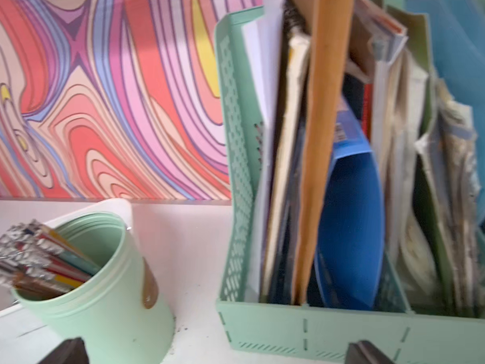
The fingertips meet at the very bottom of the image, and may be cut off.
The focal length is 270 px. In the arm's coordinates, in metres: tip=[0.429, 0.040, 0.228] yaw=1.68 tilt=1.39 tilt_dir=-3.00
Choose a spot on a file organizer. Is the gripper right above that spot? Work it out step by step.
File organizer: at (391, 334)
Going straight down, the gripper lands: below the picture
Gap right in the picture ≈ 0.118 m
Gap up in the picture ≈ 0.076 m
Picture right, in the arm's axes = (cos(yaw), sin(yaw)) = (cos(1.68), sin(1.68)) = (-0.109, 0.994)
Picture up, in the arm's axes = (-sin(yaw), cos(yaw)) = (-0.994, -0.109)
Move = gap right · picture right + gap up · picture up = 0.118 · (-0.109, 0.994) + 0.076 · (-0.994, -0.109) = (-0.088, 0.109) m
Target = tip + move = (0.429, 0.040) + (-0.088, 0.109) = (0.341, 0.149) m
Length of the move = √((-0.088)² + 0.109²) = 0.140 m
Lined up (within 0.02 m)? 0.140 ≥ 0.02, so no
